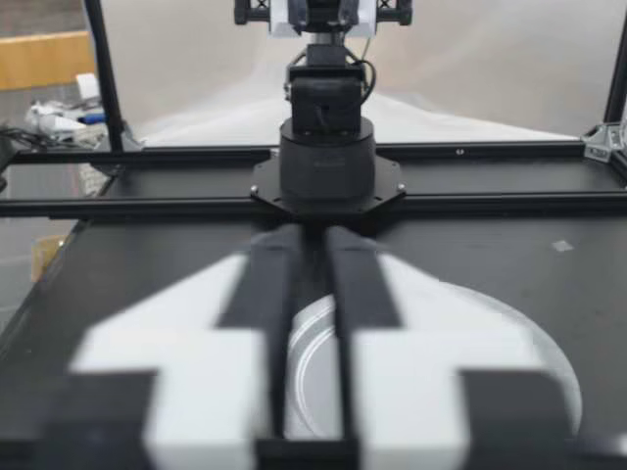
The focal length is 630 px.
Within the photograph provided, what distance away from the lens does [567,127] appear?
3.487 feet

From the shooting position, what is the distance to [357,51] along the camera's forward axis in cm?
119.5

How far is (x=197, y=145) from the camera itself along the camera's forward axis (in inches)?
39.38

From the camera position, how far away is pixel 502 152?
95.4 cm

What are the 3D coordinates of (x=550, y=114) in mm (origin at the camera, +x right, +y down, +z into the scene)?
(410, -223, 1068)

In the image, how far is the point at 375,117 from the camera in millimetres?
1116

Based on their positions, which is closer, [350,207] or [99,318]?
[99,318]

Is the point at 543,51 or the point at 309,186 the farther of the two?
the point at 543,51

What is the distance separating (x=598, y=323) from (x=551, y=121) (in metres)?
0.57

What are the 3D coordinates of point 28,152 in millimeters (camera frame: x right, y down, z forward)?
(-437, -143, 967)

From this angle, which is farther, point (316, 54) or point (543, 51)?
point (543, 51)

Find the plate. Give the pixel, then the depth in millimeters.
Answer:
(318, 380), 538 millimeters

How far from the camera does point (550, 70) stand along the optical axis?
3.406 feet

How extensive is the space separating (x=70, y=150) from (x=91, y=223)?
0.746 feet

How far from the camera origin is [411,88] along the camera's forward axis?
1.17 metres

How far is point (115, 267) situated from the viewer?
70.7cm

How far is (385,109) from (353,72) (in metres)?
0.45

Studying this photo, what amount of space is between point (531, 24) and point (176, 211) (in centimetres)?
65.6
